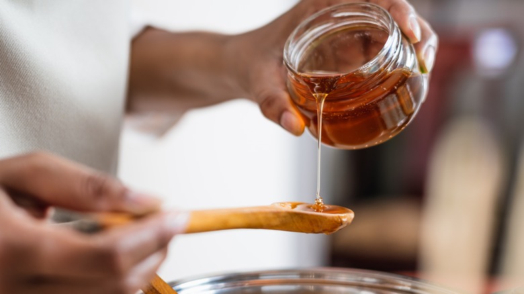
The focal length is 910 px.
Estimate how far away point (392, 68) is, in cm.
55.8
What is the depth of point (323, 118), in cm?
57.1
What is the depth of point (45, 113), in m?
0.633
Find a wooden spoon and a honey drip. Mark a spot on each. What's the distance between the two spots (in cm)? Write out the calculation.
Wooden spoon: pixel (253, 218), depth ≈ 47.1 cm
Honey drip: pixel (320, 109), depth ≈ 56.1 cm
Offset across the image ≈ 7.3 cm
Depth offset = 56.1 - 47.1 = 9.0 cm
Straight-line distance = sqrt(offset across the image^2 + depth offset^2) = sqrt(7.3^2 + 9.0^2) = 11.6 cm
